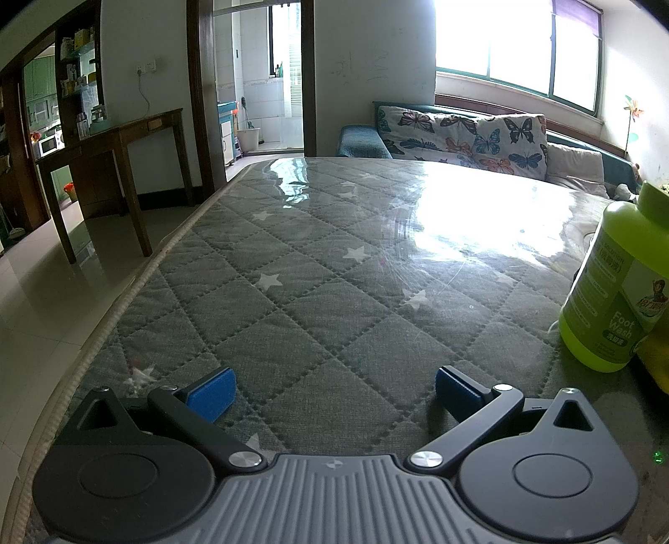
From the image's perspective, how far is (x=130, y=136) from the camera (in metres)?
1.19

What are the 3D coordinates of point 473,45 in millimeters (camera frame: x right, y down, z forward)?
(1177, -2160, 1823)

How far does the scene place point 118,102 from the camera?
1.58 meters

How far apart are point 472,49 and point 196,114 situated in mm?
2307

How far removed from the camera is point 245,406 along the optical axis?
0.14 metres

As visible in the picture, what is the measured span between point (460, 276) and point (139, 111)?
250.7cm

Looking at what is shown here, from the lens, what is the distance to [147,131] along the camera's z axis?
134.4 centimetres

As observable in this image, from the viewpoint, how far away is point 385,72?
1540mm

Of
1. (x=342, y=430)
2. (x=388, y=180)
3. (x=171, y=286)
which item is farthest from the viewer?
(x=388, y=180)

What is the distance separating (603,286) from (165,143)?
2.44m

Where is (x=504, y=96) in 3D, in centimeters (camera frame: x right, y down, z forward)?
(144.1, -171.6, 197.8)

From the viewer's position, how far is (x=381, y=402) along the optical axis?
14.4 centimetres

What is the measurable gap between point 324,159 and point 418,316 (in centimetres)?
40.8

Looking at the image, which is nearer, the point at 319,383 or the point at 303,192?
the point at 319,383

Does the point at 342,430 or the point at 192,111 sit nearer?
the point at 342,430

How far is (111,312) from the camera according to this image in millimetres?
192

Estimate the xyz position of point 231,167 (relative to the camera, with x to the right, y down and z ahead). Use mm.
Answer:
(-1130, -1387, 3014)

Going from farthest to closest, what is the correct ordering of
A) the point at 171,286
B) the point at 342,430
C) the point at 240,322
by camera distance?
the point at 171,286 → the point at 240,322 → the point at 342,430

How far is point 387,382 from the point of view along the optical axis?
0.15 m

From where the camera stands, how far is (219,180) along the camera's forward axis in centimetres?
212.6

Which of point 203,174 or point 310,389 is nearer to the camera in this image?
point 310,389

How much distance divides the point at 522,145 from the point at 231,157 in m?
2.77

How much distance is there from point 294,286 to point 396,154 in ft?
5.12
